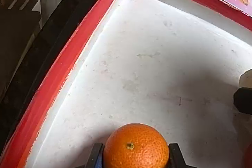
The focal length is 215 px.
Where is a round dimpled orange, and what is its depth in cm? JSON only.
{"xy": [136, 157], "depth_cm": 9.9}
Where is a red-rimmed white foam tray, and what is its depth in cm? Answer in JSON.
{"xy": [104, 52], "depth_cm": 15.7}
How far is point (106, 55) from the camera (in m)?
0.156
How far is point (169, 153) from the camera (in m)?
0.110
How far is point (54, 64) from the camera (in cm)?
11.0
